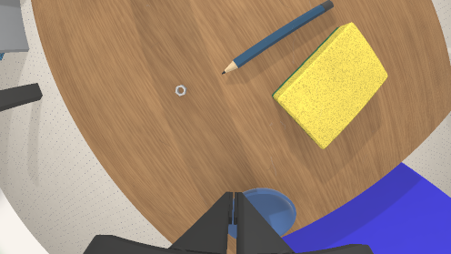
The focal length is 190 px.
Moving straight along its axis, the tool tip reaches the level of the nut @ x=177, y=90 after 9cm.
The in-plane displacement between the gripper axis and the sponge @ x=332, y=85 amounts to 8cm to the right and 6cm up.
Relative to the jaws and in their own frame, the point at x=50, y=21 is 26cm to the left, 16cm up and 9cm forward.
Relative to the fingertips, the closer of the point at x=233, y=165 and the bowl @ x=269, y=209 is the point at x=233, y=165.
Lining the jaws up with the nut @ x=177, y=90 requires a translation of 6cm to the left and 5cm up.
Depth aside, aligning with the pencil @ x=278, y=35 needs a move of 4cm to the right and 10cm up.
